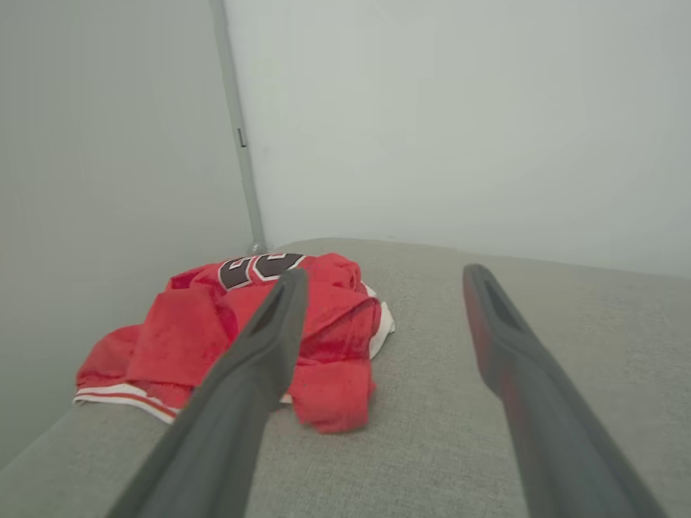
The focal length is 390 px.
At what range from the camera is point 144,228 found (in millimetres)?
594

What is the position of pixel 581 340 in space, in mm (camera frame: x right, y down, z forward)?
(199, 70, 308)

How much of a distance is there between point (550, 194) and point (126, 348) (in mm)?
568

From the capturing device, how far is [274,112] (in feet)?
2.334

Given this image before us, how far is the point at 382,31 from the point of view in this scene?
22.71 inches

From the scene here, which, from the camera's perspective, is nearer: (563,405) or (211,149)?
(563,405)

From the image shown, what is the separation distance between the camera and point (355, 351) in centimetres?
29.6

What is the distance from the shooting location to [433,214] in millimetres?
669

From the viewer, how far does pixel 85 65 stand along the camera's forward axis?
1.607 ft

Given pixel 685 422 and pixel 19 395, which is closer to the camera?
pixel 685 422

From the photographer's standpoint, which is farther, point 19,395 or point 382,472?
point 19,395

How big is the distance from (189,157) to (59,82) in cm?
20.0

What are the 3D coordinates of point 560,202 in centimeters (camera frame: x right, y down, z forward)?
(33.4, -8.9, 56.9)

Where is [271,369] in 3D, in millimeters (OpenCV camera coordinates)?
(-15, 22, 83)

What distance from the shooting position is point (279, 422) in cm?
27.4

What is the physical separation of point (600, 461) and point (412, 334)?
0.953ft

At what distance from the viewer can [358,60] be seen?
61.1 centimetres

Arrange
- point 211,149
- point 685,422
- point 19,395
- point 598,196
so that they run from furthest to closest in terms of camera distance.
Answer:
point 211,149
point 598,196
point 19,395
point 685,422

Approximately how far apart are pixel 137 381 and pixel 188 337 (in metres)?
0.041

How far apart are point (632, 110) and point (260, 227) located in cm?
68.1

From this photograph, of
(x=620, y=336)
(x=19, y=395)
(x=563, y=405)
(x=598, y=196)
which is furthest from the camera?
(x=598, y=196)

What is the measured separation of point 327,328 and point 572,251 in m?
0.488

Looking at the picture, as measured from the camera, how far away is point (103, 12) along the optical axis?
49.7 centimetres
